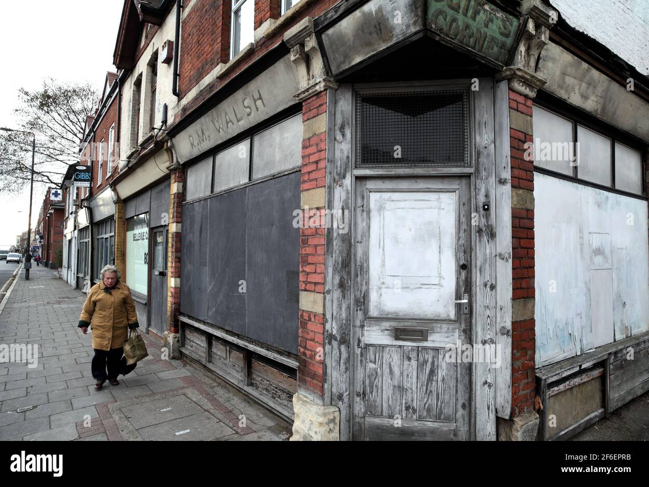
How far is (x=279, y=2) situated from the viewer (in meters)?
5.05

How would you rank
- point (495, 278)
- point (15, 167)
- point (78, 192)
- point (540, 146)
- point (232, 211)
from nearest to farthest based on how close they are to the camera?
1. point (495, 278)
2. point (540, 146)
3. point (232, 211)
4. point (78, 192)
5. point (15, 167)

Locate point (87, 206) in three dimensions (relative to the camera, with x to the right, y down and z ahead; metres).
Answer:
(-10.23, -1.61, 15.67)

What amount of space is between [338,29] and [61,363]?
6.94 metres

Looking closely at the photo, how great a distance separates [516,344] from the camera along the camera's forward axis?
133 inches

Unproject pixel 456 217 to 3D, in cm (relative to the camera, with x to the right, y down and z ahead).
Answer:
(125, -25, 349)

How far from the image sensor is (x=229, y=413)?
4409mm

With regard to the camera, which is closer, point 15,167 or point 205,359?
point 205,359

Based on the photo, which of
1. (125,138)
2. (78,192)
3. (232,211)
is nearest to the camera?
(232,211)

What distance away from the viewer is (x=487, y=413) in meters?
3.34

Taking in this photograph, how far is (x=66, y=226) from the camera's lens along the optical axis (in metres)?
25.5

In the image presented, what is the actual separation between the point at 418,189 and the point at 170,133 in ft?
17.6

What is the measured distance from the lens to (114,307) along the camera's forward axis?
5229 mm

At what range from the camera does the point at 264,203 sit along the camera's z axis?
473 centimetres

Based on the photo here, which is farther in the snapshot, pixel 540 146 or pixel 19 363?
pixel 19 363

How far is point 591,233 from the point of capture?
4733 mm

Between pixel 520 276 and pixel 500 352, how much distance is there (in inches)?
28.6

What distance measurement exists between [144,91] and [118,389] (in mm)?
8110

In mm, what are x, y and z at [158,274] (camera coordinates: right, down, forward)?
(-3611, 665, 7906)

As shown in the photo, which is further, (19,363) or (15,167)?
(15,167)

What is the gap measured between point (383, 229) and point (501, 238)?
1066mm

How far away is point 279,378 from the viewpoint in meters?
4.40

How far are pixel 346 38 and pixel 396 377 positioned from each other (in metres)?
3.20
